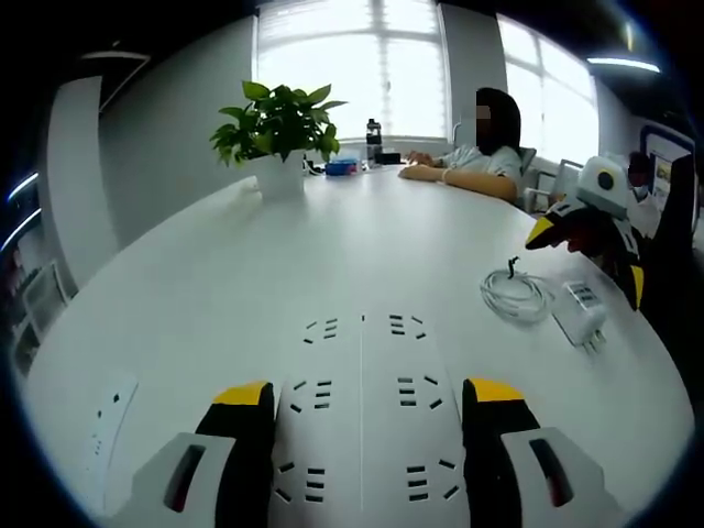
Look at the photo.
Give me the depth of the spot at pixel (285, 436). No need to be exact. In this image, the depth of the spot at pixel (285, 436) is roughly 7 cm.
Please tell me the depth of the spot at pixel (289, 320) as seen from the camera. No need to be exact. By my estimate, the spot at pixel (289, 320) is 19 cm from the camera.
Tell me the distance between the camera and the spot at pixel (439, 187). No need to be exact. Measured from the camera, the spot at pixel (439, 187) is 60 cm away.
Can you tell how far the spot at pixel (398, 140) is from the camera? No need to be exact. From the lens, the spot at pixel (398, 140) is about 180 cm away.
